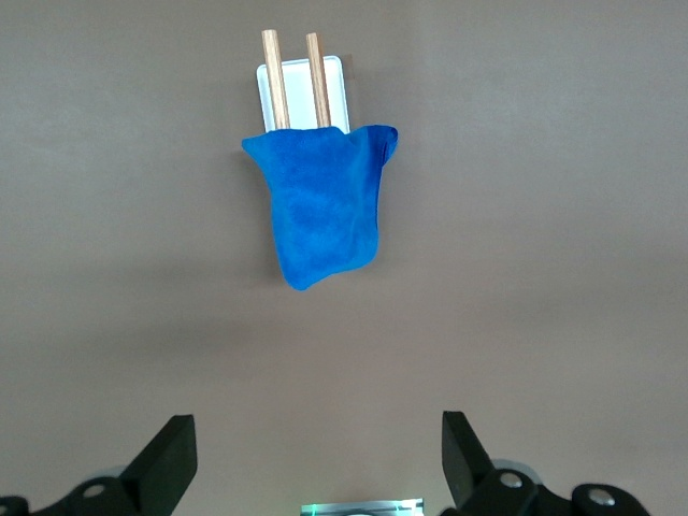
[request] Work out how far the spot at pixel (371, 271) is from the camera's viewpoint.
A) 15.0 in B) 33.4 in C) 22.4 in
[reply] C
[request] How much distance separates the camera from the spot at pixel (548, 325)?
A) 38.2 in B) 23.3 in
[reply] B
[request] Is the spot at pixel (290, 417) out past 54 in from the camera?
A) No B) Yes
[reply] A
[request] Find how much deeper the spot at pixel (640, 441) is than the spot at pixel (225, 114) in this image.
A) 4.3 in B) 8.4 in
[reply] A
